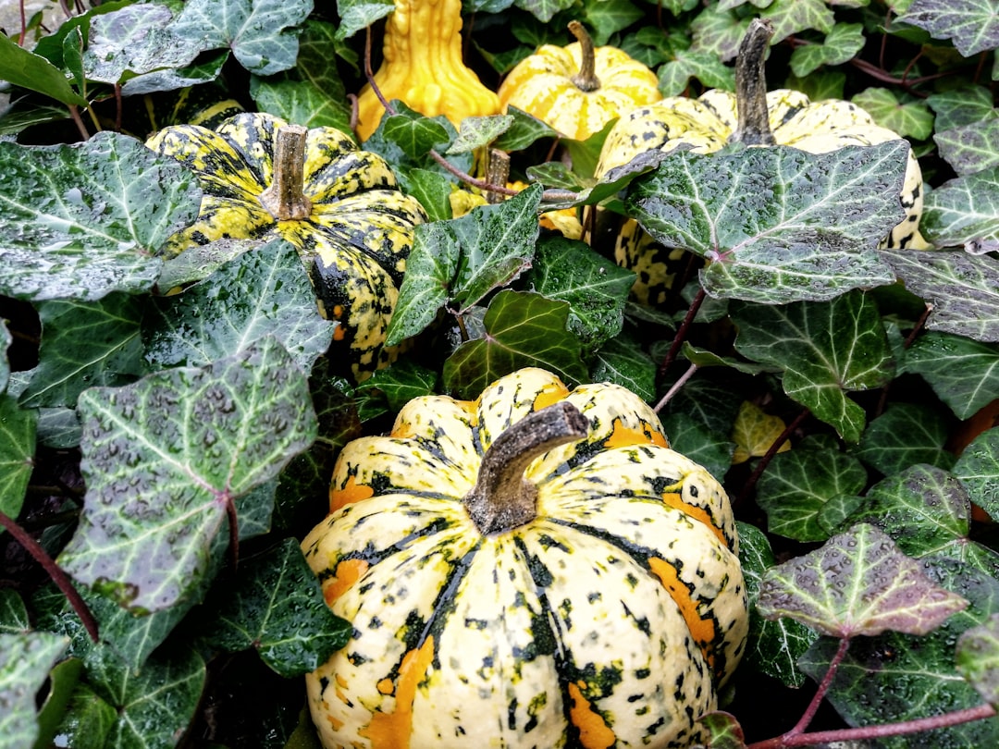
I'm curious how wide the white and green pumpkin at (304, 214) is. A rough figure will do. 10 centimetres.
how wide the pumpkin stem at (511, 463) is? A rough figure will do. 2 centimetres.
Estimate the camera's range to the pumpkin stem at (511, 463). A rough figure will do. 34 centimetres.
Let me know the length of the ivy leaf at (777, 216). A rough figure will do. 9 centimetres.
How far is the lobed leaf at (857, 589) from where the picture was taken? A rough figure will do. 33 centimetres.
